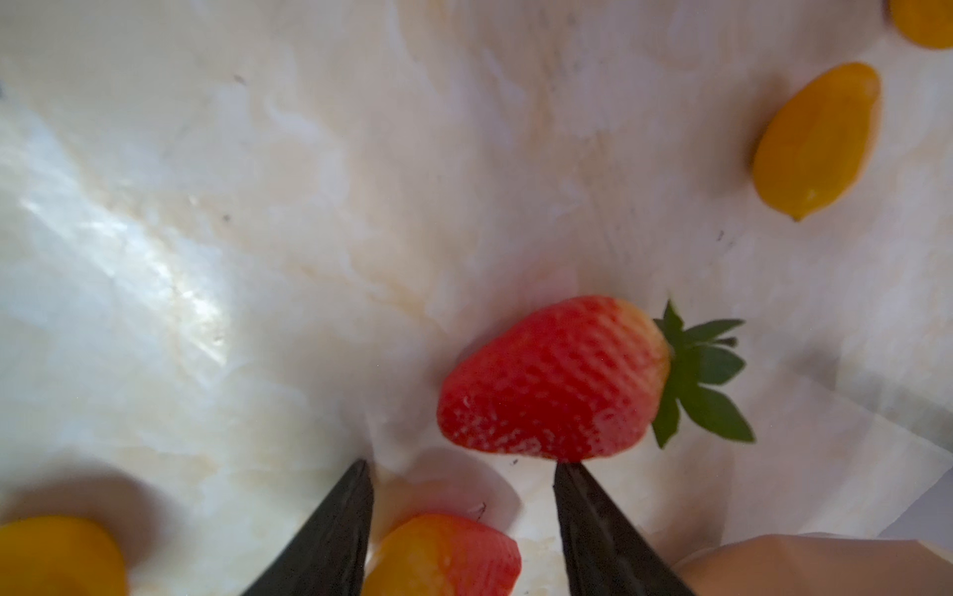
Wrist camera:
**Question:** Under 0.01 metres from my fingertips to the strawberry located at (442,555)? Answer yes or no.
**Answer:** no

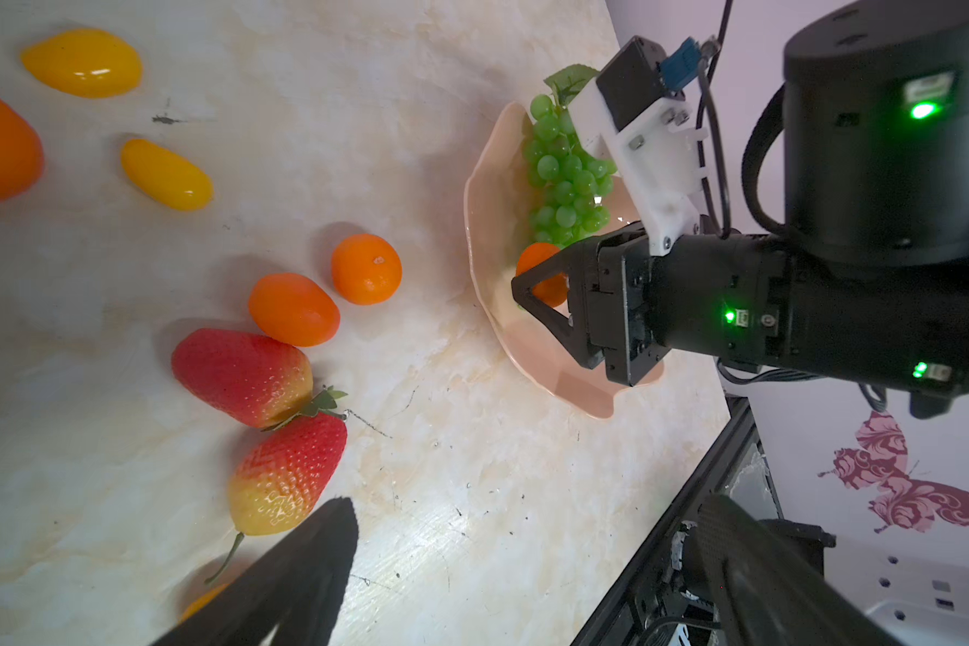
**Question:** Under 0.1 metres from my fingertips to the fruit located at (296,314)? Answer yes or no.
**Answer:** no

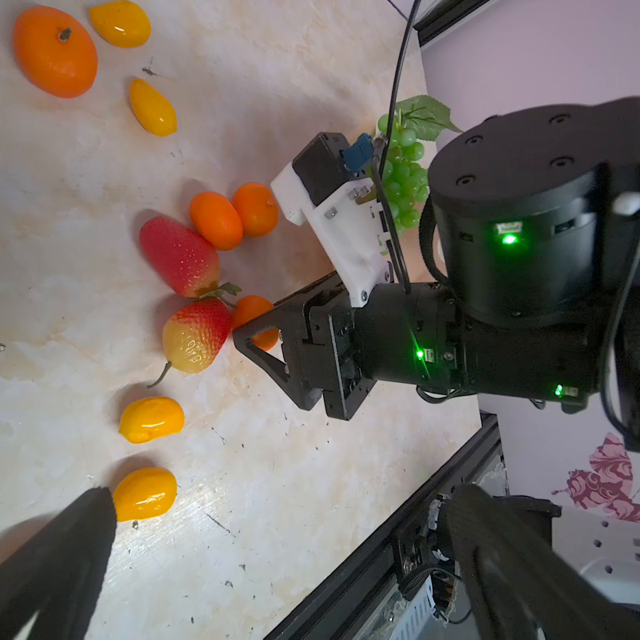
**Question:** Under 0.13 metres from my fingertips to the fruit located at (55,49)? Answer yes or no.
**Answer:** no

